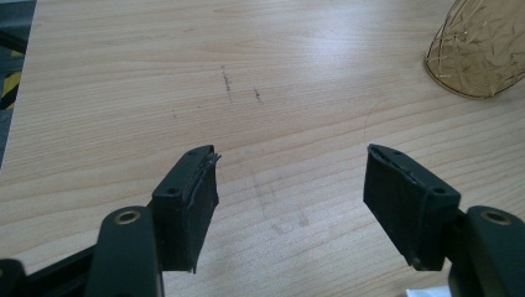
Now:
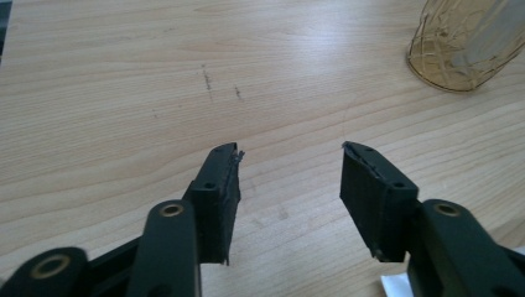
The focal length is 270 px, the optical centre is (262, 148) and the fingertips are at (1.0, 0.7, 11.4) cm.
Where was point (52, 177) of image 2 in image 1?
[72, 175]
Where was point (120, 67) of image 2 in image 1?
[140, 66]
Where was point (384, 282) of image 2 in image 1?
[409, 295]
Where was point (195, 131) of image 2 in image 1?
[214, 133]
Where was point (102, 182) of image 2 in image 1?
[120, 182]
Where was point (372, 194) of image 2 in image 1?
[407, 200]
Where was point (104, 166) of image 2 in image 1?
[123, 165]
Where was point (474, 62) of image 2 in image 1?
[494, 68]
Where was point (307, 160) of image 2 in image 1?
[328, 166]
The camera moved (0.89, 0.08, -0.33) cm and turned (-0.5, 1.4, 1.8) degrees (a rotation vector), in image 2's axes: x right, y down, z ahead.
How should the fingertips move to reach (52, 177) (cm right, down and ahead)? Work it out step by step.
Same point in image 1: (72, 175)
Lens distortion: small
Without the rotation = (72, 175) rotated by (0.5, -1.4, -1.8) degrees = (63, 179)
Shift in x = 63 - 52 = 11 px
Pixels from centre = 63 - 262 = -199 px
Depth = (focal length * move right - pixels from centre * move ahead) / shift = (270 * 0.89 - (-199) * (-0.33)) / 11 = (240.3 - 65.67) / 11 = 174.63 / 11 = 15.9 cm
Right of the camera ~ -12.6 cm
Down from the camera ~ 1.7 cm
Offset = (right, down, depth) - fingertips = (-12.6, 1.7, 15.9) - (1.0, 0.7, 11.4) = (-13.6, 1.0, 4.5) cm
Between the fingers? no
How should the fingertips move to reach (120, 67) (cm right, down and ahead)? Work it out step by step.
Same point in image 1: (140, 66)
Lens distortion: small
Without the rotation = (140, 66) rotated by (0.5, -1.4, -1.8) degrees = (129, 66)
Shift in x = 129 - 120 = 9 px, too small to triangulate
Depth by eye ~ 21.7 cm
Right of the camera = (x - centre x) * depth / focal length = (120 - 262) * 21.7 / 270 = -11.4 cm
Down from the camera = (y - centre y) * depth / focal length = (67 - 148) * 21.7 / 270 = -6.5 cm
Offset = (right, down, depth) - fingertips = (-11.4, -6.5, 21.7) - (1.0, 0.7, 11.4) = (-12.4, -7.2, 10.3) cm
Between the fingers? no
